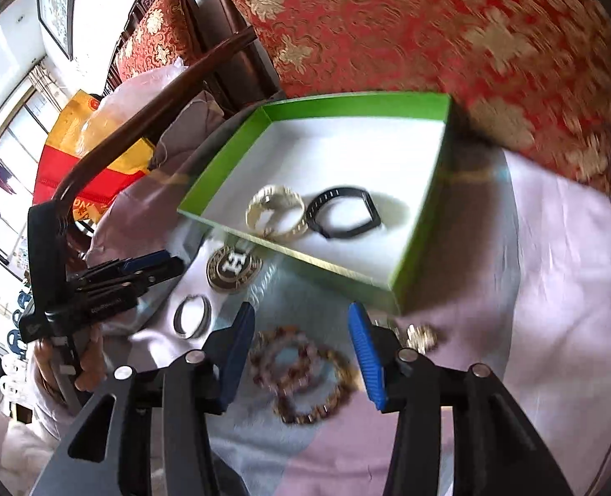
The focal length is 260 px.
1. how far behind pixel (304, 85), depth-wise, is pixel (245, 118)? Tell me briefly.
Relative to pixel (304, 85), pixel (245, 118) is further back by 6.6 cm.
2. Which is closer to where the photo was taken from, pixel (452, 211) or pixel (508, 222)? Tell me briefly.
Of pixel (452, 211) and pixel (508, 222), the shallower in depth is pixel (508, 222).
3. Which is at a greater distance from the camera, pixel (203, 369) or pixel (188, 84)? Tell me briefly.
Of the pair pixel (203, 369) and pixel (188, 84), the one farther out is pixel (188, 84).
4. Pixel (482, 236) closer than 11 cm to the lens?
No
5. Let me check the distance from pixel (304, 85) to pixel (452, 211). Tell me briefly.
Taking depth into account, pixel (304, 85) and pixel (452, 211) are 23.6 cm apart.
